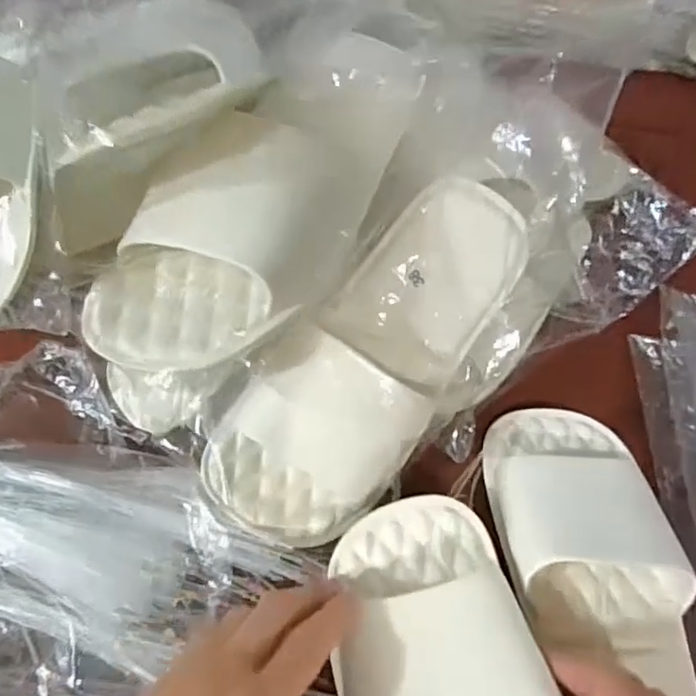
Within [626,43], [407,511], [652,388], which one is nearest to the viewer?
[407,511]

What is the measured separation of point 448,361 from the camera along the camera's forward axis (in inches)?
14.41

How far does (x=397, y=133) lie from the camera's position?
0.366 m

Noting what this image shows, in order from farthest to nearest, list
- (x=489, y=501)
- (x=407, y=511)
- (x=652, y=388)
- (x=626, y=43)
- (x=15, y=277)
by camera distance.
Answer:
1. (x=626, y=43)
2. (x=652, y=388)
3. (x=489, y=501)
4. (x=407, y=511)
5. (x=15, y=277)

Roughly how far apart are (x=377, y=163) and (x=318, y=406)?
14.8 centimetres

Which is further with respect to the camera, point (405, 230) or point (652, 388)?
point (652, 388)

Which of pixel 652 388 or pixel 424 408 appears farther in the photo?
pixel 652 388

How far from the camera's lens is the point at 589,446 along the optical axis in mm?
386

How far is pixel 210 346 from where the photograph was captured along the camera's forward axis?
28.5cm

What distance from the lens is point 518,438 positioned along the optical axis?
0.389 m

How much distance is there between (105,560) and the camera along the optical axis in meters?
0.317

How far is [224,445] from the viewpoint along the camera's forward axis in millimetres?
348

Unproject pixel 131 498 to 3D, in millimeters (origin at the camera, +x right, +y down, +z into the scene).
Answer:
(-122, 85, 338)

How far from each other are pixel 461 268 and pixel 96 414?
9.80 inches

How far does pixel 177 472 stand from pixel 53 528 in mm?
70

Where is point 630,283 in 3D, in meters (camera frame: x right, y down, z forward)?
(0.225, -0.052, 0.477)

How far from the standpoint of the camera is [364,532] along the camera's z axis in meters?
0.331

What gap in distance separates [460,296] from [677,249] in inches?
10.20

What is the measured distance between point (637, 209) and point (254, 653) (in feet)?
1.579

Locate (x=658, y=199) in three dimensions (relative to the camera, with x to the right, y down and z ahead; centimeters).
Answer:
(28.1, -13.5, 54.2)

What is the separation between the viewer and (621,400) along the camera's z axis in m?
0.414

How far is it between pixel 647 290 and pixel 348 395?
0.286 metres

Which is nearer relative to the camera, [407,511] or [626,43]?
[407,511]
